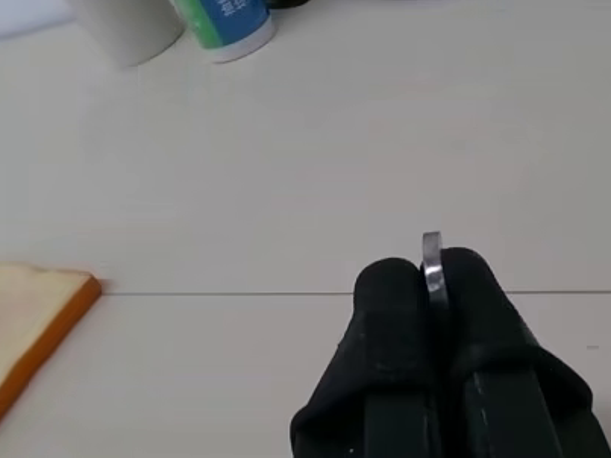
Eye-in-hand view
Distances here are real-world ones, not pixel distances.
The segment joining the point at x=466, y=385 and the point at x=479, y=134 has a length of 0.267m.
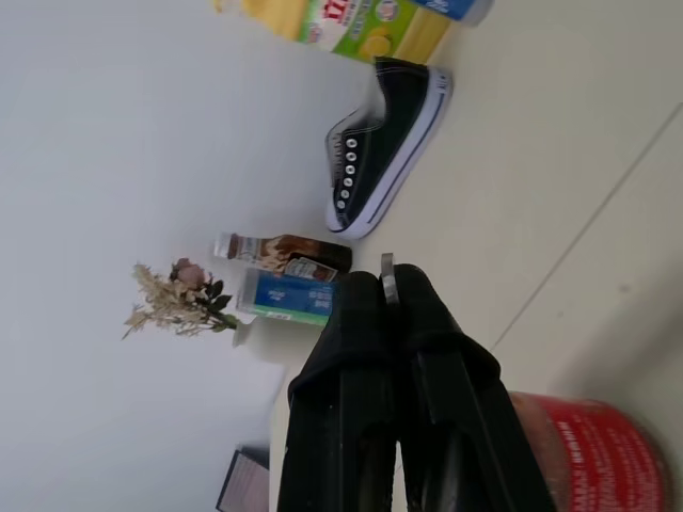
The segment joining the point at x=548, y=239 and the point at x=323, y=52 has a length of 0.420m.
